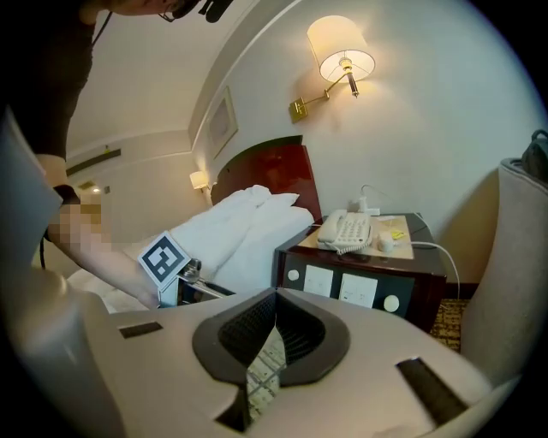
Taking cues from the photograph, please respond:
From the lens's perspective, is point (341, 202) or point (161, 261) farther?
point (341, 202)

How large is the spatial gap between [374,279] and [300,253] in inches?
8.99

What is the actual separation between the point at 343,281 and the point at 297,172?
69.9 centimetres

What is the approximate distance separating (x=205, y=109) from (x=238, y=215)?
2155 millimetres

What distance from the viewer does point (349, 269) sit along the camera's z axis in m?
0.293

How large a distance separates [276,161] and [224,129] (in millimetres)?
933

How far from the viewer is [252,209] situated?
0.626m

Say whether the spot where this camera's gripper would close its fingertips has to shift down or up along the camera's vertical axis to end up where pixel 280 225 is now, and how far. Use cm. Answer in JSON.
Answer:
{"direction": "up", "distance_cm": 4.0}

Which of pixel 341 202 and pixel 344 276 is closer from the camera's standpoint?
pixel 344 276

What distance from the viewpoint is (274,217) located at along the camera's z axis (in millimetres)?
646

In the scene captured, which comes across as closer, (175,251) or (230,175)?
(175,251)

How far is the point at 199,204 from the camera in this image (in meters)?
2.623

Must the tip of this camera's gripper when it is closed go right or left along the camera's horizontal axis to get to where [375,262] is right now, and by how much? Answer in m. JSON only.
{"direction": "right", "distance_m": 0.249}

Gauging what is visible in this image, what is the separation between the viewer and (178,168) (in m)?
2.304

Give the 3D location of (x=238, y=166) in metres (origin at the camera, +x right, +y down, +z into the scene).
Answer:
(-0.378, -0.586, 1.252)

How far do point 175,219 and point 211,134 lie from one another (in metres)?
1.821

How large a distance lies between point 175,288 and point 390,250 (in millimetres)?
463

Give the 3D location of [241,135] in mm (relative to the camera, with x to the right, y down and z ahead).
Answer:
(-328, -846, 1091)

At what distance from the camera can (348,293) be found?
27.5 cm

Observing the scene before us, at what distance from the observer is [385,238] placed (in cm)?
28.0

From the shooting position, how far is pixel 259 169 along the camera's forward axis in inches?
40.97

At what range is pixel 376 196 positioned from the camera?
0.539 metres

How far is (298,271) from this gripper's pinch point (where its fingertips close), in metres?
0.336

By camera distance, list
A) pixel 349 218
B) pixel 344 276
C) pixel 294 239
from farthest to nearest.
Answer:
pixel 294 239 > pixel 349 218 > pixel 344 276

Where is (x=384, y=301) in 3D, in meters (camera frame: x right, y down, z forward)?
(0.248, 0.180, 0.214)

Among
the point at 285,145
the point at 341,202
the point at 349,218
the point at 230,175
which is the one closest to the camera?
the point at 349,218

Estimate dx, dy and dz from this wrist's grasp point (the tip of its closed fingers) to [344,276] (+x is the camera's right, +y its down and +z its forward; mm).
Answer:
(188, 87, 191)
